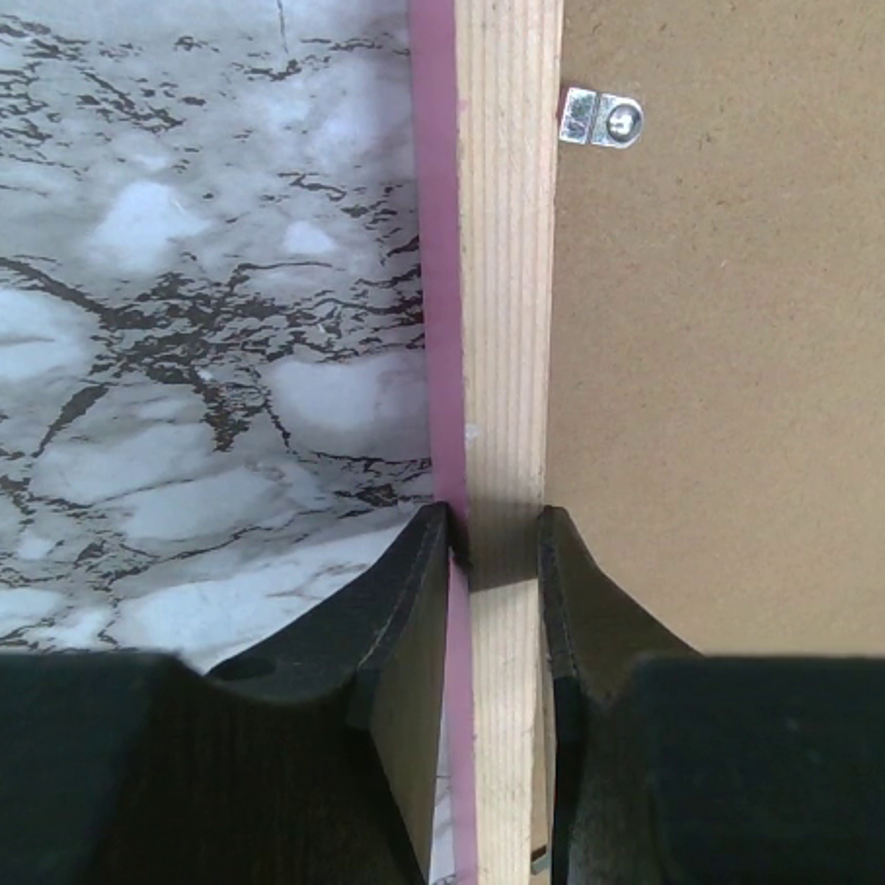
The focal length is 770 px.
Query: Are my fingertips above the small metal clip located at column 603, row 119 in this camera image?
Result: No.
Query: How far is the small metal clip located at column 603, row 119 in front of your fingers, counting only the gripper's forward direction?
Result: 0.04 m.
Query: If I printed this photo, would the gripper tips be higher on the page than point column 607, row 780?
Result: Yes.
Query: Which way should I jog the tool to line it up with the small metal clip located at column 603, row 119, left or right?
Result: Right.
